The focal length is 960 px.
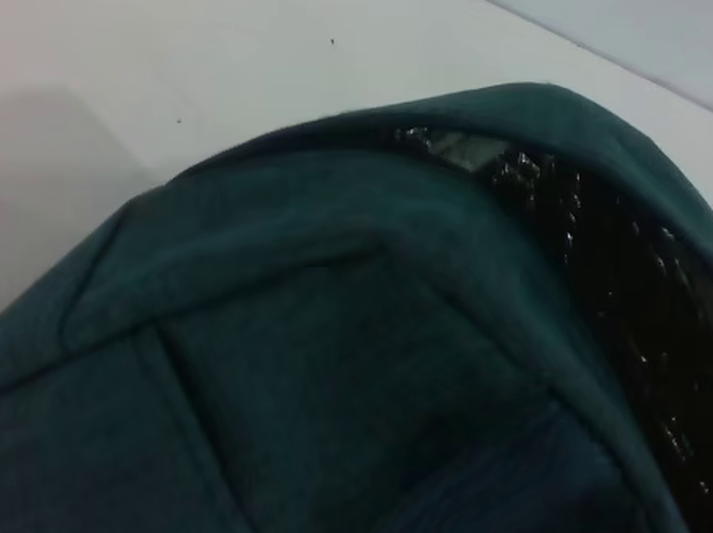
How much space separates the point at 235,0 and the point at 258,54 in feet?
0.075

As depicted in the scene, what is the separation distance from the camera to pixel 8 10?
0.298 meters

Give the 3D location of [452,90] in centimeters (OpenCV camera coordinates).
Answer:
(4.9, -9.1, 48.9)

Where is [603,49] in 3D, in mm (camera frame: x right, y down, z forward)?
(165, -145, 640)

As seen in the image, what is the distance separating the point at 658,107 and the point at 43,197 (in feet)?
1.751

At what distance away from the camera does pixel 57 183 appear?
0.293 meters

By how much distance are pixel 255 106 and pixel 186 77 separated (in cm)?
3.4

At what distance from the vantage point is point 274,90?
0.383 m

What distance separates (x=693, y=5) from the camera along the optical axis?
1.971 feet

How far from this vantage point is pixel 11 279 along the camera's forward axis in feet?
0.891

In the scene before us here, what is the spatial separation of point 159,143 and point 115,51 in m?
0.034

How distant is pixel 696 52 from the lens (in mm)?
670

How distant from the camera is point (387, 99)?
0.443 metres

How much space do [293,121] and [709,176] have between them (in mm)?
465

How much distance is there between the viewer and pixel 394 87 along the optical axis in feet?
1.474

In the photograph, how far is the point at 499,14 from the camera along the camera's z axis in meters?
0.555

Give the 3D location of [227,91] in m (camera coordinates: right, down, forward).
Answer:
(-0.049, -0.066, 0.362)

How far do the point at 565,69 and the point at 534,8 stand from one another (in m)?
0.052
